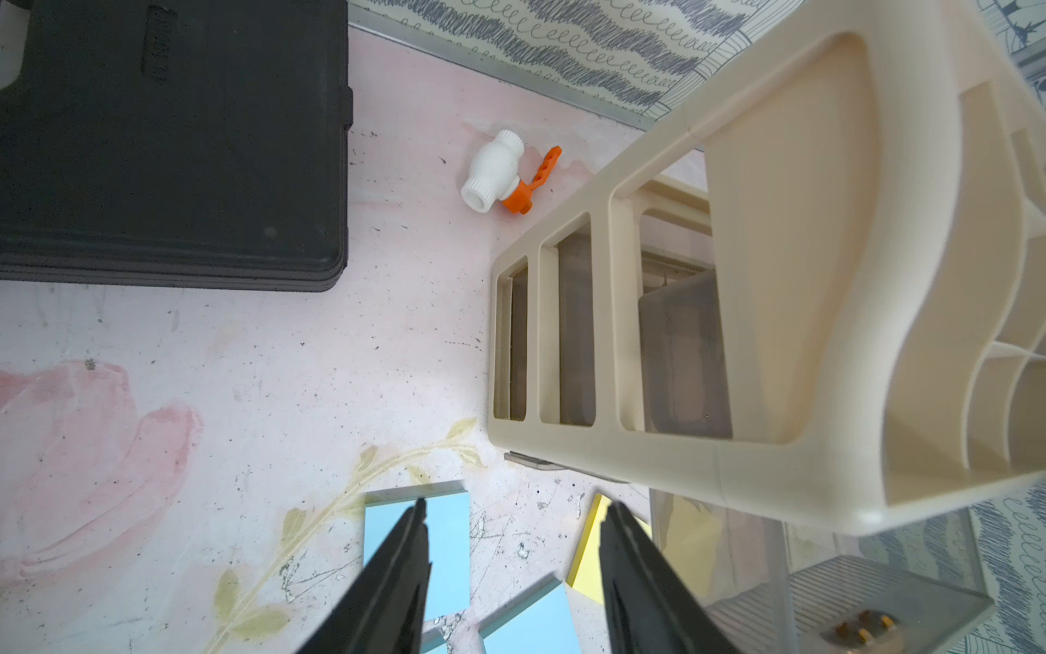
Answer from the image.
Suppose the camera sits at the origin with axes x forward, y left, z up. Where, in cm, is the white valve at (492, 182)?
32.9, 2.1, 11.3
